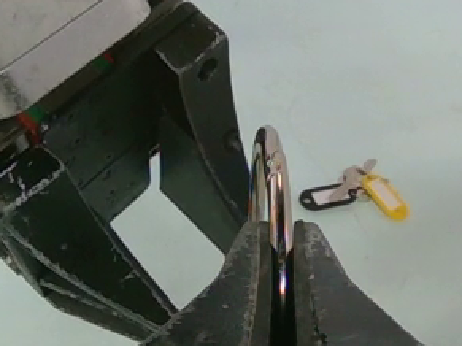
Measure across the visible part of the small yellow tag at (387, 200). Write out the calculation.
Real size ~ 4.7 cm
Edge pixels: (366, 175), (403, 218)
Apparent size = sqrt((403 - 366)**2 + (218 - 175)**2) = 57 px
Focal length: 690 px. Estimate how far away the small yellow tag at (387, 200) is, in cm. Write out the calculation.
Distance = focal length * real size / apparent size = 690 * 4.7 / 57 = 56.9 cm
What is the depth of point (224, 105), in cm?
21.9
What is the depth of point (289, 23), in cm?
72.2
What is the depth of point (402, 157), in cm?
60.6
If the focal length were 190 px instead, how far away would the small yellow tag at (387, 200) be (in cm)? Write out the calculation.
Distance = focal length * real size / apparent size = 190 * 4.7 / 57 = 15.7 cm
